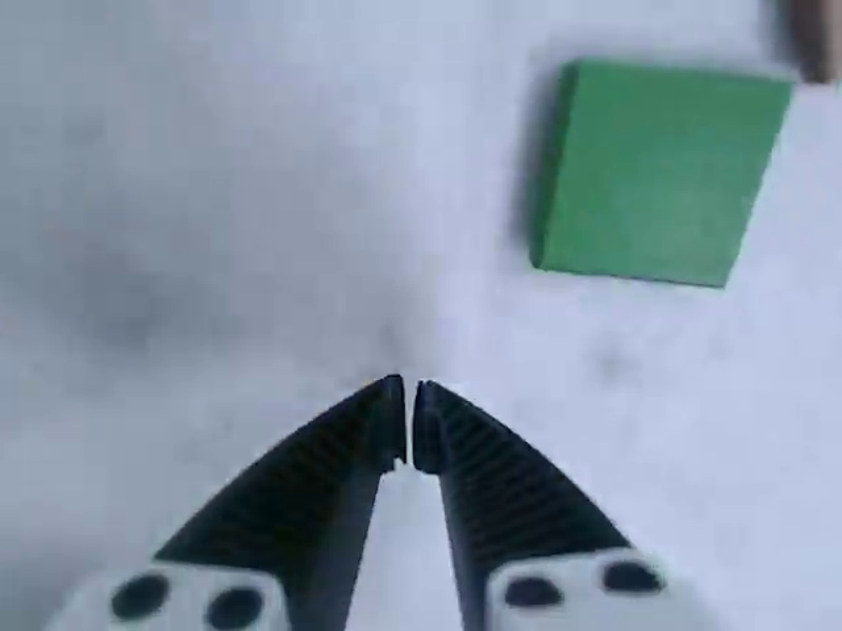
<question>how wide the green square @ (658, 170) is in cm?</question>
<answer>Width-wise, the green square @ (658, 170) comes in at 3.9 cm.</answer>
